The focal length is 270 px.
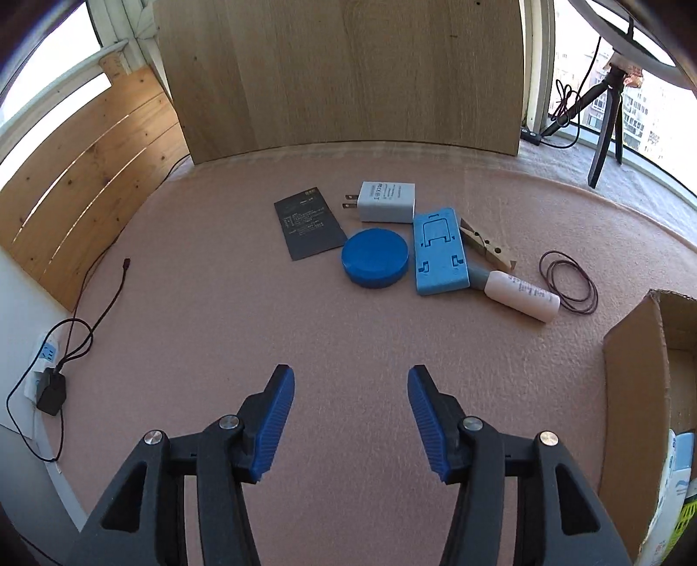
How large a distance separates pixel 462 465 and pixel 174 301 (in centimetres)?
26.9

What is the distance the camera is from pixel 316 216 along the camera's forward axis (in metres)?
0.24

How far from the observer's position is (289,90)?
0.28 meters

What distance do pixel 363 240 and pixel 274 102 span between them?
286 millimetres

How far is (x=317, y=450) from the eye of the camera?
0.14m

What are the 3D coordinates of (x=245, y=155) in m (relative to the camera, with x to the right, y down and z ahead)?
(-0.171, -0.240, 0.372)

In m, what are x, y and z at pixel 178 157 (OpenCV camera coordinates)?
(-0.379, -0.320, 0.442)

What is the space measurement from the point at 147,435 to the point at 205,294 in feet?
0.60

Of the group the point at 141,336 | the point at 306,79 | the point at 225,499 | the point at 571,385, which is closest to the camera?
the point at 225,499

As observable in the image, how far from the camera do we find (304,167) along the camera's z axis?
11.97 inches

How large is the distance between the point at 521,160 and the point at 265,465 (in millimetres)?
379

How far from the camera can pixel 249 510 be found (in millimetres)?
123

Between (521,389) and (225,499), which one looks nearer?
(225,499)

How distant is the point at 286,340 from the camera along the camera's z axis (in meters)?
0.18

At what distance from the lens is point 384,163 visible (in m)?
0.28

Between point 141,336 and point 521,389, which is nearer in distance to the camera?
point 521,389

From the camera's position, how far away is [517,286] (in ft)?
0.50
